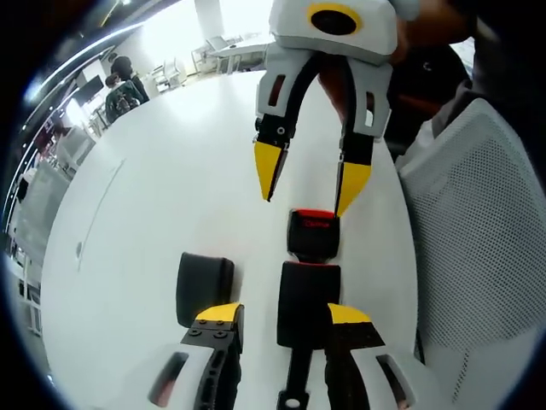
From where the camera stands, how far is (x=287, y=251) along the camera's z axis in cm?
17.7

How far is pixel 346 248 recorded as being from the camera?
17.4cm

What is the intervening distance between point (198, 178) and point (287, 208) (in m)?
0.14

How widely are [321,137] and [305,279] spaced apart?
0.700 ft

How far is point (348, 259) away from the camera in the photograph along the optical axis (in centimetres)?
16.9

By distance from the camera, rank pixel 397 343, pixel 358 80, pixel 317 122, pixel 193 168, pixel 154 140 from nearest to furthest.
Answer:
pixel 358 80
pixel 397 343
pixel 193 168
pixel 317 122
pixel 154 140

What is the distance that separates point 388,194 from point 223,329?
22.5 centimetres

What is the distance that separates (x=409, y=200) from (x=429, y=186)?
3.8 centimetres

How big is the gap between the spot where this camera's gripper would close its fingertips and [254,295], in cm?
5.5

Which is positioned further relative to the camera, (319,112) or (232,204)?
(319,112)

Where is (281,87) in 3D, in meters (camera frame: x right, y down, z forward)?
(0.000, -0.093, 0.104)

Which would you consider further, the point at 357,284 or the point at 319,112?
the point at 319,112

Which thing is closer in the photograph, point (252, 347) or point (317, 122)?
point (252, 347)

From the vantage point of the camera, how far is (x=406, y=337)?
0.401ft

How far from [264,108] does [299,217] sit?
0.10 meters

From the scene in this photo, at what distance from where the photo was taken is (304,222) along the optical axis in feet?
0.53

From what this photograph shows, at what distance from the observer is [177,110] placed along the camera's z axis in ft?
1.19

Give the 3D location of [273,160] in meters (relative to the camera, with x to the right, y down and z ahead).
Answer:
(-0.006, -0.043, 0.129)

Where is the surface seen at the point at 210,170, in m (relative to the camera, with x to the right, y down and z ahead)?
(-0.101, -0.068, 0.236)

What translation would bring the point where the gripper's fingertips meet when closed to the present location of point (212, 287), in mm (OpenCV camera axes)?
(-63, 0, 23)

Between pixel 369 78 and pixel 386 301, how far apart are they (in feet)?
0.64

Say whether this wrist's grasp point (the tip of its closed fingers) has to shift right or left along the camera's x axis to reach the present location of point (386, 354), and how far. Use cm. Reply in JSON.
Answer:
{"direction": "right", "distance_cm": 3.6}

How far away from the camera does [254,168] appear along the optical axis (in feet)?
0.76

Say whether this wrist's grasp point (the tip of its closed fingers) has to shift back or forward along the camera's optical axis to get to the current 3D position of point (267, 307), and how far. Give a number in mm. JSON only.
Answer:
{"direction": "forward", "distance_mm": 38}

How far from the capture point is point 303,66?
9.3cm

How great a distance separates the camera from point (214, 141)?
10.54 inches

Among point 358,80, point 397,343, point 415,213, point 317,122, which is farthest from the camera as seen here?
point 317,122
